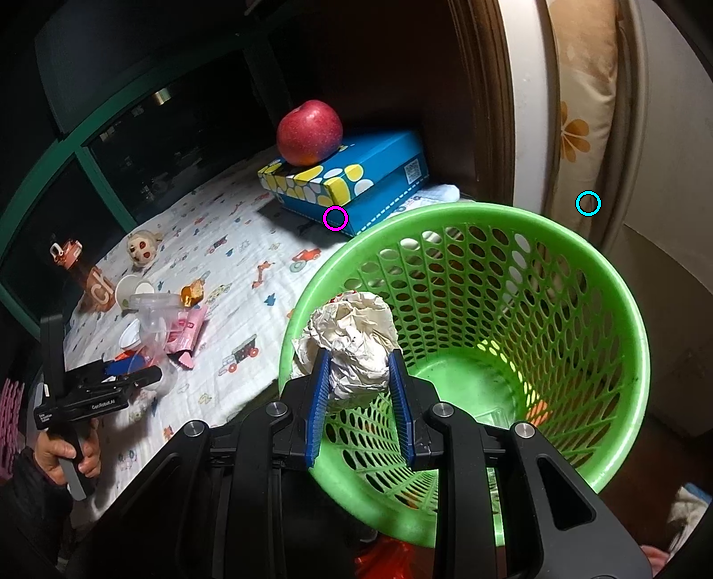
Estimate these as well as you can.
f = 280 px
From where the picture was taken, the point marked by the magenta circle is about 13 inches away.
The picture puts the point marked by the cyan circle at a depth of 17 inches.
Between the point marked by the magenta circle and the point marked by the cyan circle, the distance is 22 inches.
